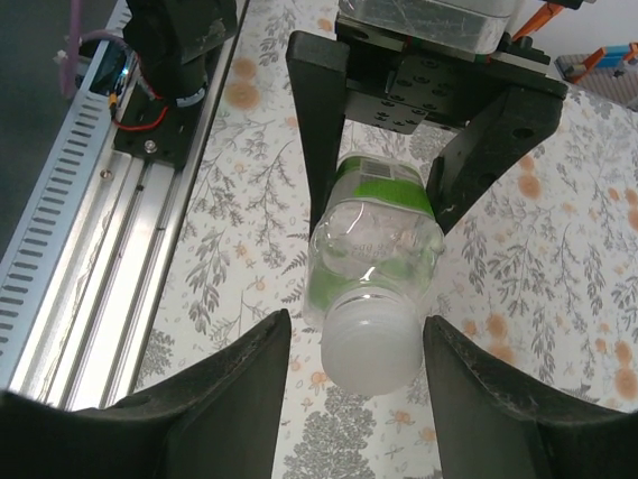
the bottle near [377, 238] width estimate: 4.8 cm
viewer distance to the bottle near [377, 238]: 16.9 cm
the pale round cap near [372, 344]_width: 3.2 cm
